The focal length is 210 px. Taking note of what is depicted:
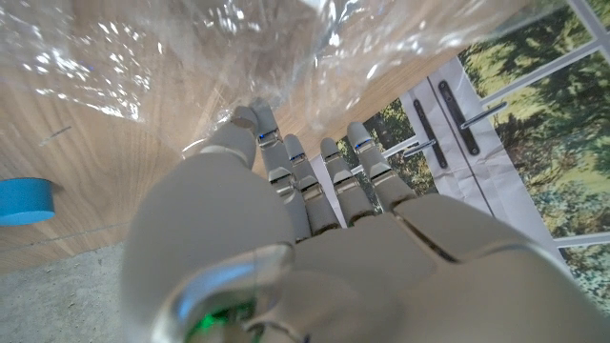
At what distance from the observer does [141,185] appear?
0.337 meters

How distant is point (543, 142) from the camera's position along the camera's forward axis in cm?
28.0

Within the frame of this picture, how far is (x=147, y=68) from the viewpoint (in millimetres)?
160

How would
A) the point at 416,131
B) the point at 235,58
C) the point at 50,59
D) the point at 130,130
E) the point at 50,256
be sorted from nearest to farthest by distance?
1. the point at 50,59
2. the point at 235,58
3. the point at 130,130
4. the point at 416,131
5. the point at 50,256

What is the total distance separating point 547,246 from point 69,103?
545mm

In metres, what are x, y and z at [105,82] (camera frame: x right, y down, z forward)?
(-0.145, -0.064, 0.158)

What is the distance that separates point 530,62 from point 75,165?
0.570 m

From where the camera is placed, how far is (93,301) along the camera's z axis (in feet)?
1.884

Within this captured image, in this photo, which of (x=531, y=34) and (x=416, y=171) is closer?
(x=531, y=34)

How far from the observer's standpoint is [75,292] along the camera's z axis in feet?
1.825

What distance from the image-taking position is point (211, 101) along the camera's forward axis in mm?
221

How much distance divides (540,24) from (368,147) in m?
0.335

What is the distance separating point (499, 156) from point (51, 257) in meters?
0.927

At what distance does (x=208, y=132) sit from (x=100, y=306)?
2.130 ft

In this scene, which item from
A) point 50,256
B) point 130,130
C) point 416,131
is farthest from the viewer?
point 50,256

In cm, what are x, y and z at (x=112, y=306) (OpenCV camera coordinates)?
(-52.7, 33.6, 59.8)

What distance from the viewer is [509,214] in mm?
311

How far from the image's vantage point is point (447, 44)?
29.8cm

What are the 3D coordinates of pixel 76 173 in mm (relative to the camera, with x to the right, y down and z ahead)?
(-260, -3, 247)

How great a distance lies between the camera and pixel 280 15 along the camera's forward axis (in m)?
0.162

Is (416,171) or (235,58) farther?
(416,171)

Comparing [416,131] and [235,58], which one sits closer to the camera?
[235,58]

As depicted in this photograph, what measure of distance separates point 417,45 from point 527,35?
0.503ft
